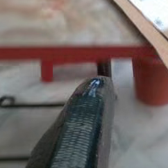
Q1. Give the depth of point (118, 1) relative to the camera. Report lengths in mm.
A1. Approximately 363 millimetres.

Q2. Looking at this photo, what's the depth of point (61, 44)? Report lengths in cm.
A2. It's 30.0 centimetres away.

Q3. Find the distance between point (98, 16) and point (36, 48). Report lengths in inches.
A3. 3.5 inches

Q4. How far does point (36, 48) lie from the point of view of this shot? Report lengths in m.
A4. It's 0.304 metres away.

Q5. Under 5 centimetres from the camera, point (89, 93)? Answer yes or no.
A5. no

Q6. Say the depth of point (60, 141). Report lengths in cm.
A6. Estimated at 6.4 centimetres.

